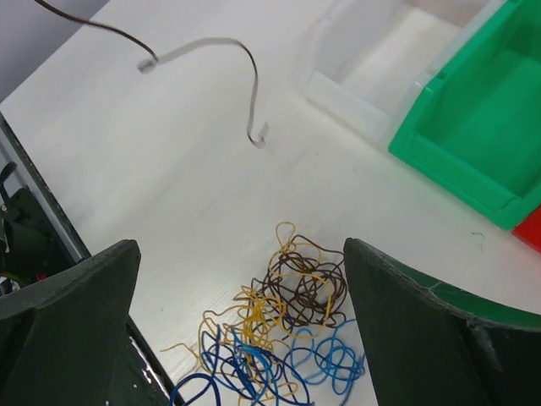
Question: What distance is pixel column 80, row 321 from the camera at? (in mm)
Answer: 93 mm

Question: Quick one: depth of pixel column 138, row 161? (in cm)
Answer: 44.8 cm

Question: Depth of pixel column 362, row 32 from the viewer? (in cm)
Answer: 40.7 cm

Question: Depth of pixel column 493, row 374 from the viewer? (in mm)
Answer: 64 mm

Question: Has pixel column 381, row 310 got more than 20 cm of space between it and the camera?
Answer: no

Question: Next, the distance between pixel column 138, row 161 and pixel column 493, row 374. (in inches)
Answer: 17.4 in

